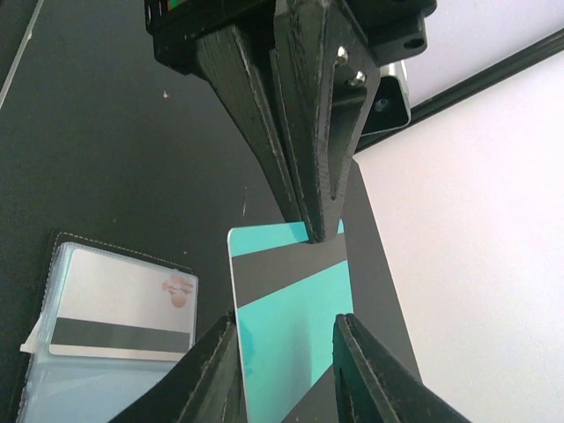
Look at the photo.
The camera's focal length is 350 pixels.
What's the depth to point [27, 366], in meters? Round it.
~0.16 meters
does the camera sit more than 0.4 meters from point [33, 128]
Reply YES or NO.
NO
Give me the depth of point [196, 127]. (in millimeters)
~350 millimeters
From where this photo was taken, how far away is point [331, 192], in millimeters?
~131 millimeters
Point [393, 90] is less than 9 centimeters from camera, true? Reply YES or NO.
NO
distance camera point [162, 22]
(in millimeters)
~127 millimeters
